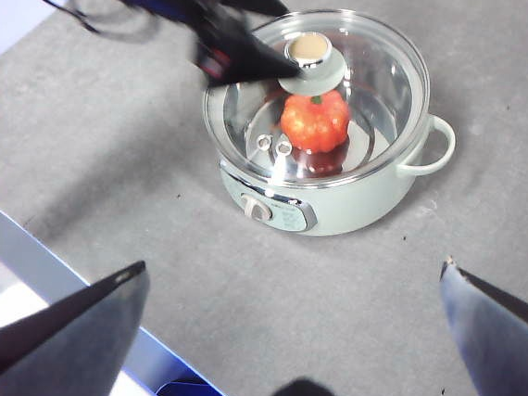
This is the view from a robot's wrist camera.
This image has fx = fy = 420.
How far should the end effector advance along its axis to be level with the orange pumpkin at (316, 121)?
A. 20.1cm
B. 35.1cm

B

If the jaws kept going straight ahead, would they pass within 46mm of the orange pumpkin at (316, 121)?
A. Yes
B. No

A

